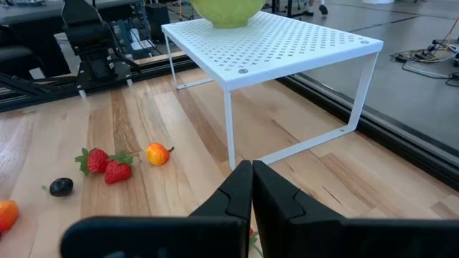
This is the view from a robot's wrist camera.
Relative to the small orange fruit at (x=156, y=151), the white perforated metal stand at (x=249, y=54) is, in the camera's directions, 12.7 centimetres to the right, 12.2 centimetres up and 4.3 centimetres back.
If the robot picked up the strawberry at (x=93, y=160), it would carry it to the white perforated metal stand at (x=249, y=54) by moving it to the right in the frame.
The way the white perforated metal stand at (x=249, y=54) must go, vertically in the frame, to land at the strawberry at (x=93, y=160) is down.
